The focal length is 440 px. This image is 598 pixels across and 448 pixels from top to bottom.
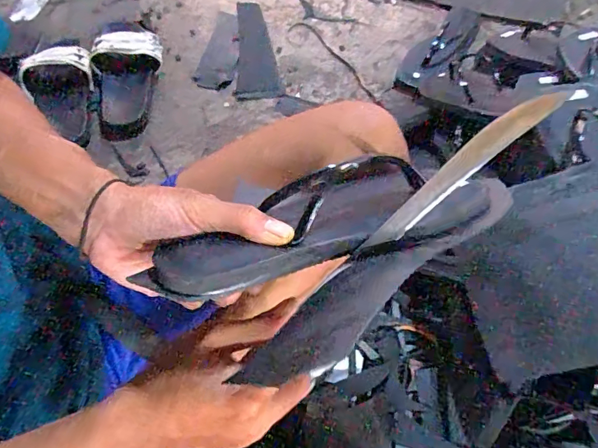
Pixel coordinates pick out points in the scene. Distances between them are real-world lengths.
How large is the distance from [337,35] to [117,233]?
0.73 m

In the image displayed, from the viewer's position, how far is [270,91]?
0.77 meters

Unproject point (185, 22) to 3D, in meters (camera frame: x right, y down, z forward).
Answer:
(-0.228, -0.404, 0.837)

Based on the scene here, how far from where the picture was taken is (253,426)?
0.936 ft

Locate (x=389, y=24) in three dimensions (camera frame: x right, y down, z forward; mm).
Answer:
(184, -411, 886)

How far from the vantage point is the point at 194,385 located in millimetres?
280

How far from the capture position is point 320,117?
2.412 ft

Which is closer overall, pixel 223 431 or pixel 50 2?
pixel 223 431

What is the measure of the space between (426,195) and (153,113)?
1.958 feet

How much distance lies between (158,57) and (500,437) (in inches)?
29.05

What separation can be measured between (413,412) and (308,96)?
519 mm

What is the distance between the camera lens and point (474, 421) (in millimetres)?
504

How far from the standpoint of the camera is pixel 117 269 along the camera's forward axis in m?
0.28

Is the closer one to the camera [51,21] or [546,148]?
[546,148]

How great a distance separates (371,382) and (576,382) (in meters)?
0.22

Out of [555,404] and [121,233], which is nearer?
[121,233]

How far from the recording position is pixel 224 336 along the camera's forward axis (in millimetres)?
303

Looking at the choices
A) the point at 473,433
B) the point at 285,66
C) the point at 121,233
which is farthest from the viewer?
the point at 285,66

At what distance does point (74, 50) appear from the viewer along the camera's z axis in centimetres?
72.2

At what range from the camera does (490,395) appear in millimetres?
510

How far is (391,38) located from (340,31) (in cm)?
10.2

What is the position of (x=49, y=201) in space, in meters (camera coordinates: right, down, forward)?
(-0.170, -0.015, 0.289)

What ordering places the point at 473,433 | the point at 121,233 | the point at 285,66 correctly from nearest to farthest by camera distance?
the point at 121,233 < the point at 473,433 < the point at 285,66
